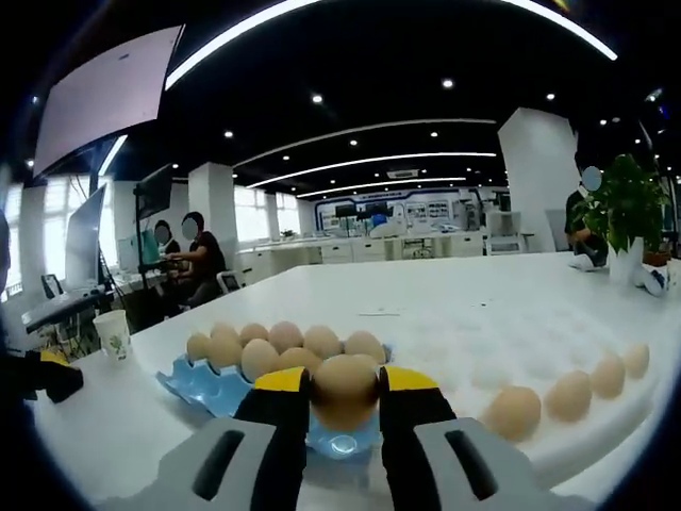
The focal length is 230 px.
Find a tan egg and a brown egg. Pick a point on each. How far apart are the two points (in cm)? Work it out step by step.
Tan egg: pixel (320, 340), depth ≈ 22.0 cm
Brown egg: pixel (360, 343), depth ≈ 21.0 cm
Offset in the image plane ≈ 3.9 cm
Depth offset = 22.0 - 21.0 = 1.0 cm
Distance = sqrt(offset in the image plane^2 + depth offset^2) = sqrt(3.9^2 + 1.0^2) = 4.0 cm
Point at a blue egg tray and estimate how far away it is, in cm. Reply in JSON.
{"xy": [216, 393], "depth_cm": 15.9}
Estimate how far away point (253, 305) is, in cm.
52.8
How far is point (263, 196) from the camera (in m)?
5.697
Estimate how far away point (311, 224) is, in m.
6.011
